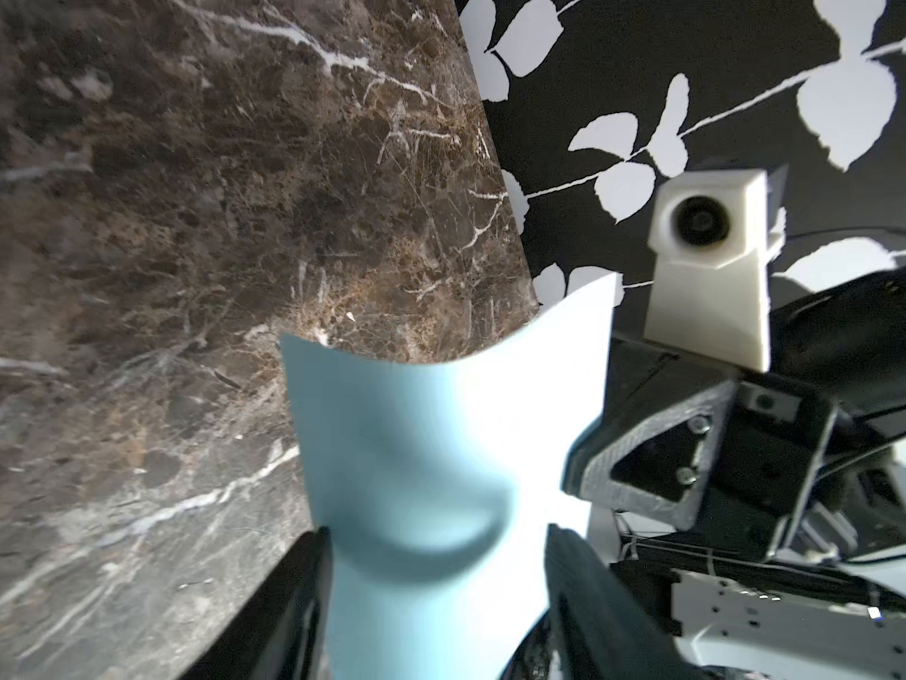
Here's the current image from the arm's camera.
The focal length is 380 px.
Prompt: Suppose a fan blew on the marble near 189,178 from the side that faces the centre of the picture. Which way would it get pushed, right or left?
Response: left

Prompt: If the goal is to get the marble near 189,178 nearer the photo's vertical midline, should I tap its right or left side?
Response: left

